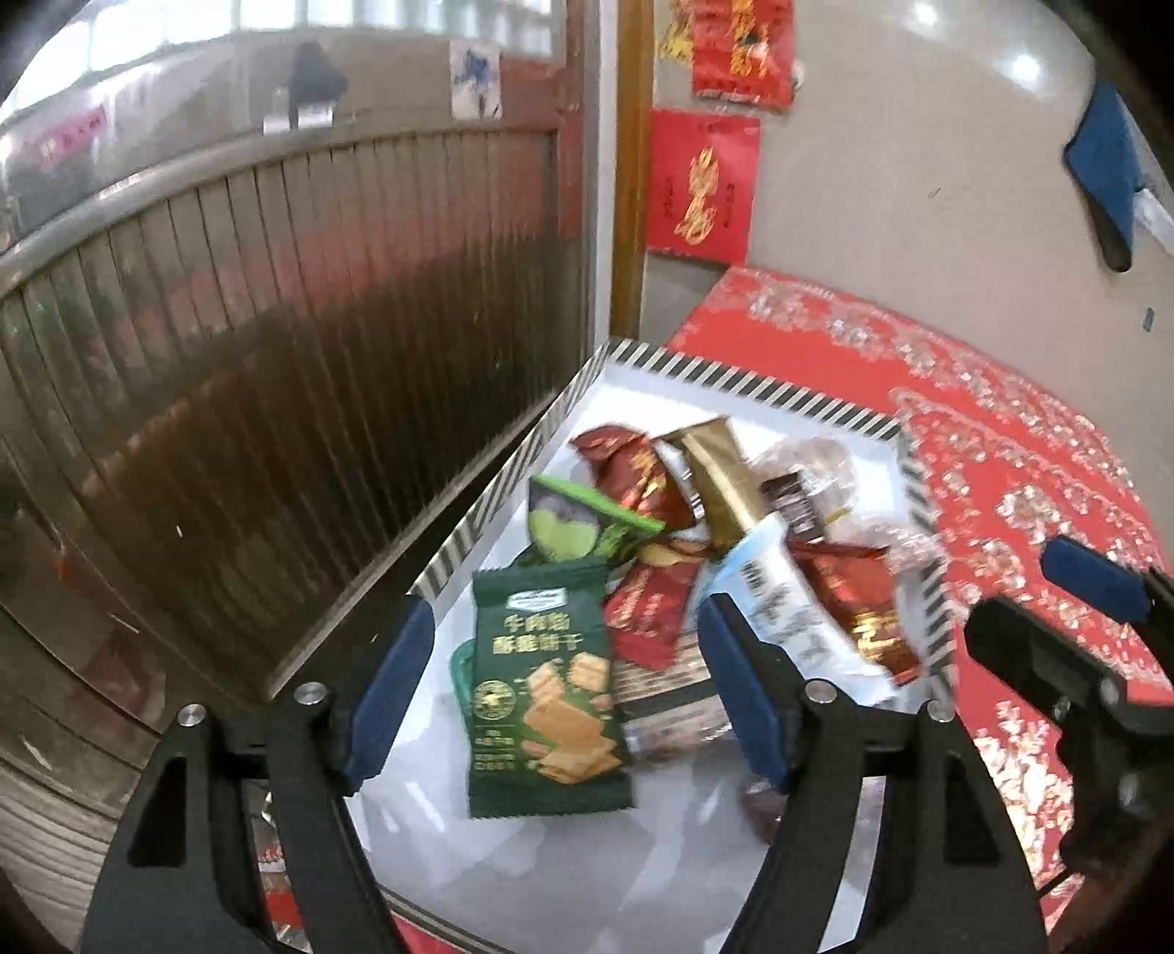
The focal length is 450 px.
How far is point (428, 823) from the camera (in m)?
0.122
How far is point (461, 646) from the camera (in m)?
0.161
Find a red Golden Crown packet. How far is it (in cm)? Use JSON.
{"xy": [646, 607], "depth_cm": 17.0}
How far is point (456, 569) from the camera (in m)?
0.186
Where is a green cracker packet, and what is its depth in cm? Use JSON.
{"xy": [548, 746], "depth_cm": 12.6}
